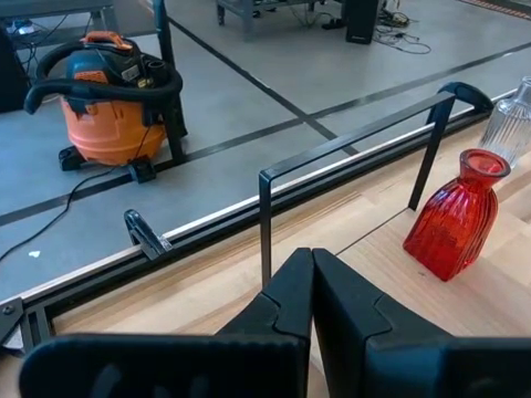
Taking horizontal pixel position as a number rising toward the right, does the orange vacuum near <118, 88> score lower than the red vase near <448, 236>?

yes

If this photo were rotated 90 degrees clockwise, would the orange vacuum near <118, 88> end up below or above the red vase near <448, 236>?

above

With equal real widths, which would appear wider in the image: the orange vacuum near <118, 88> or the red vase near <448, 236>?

the red vase

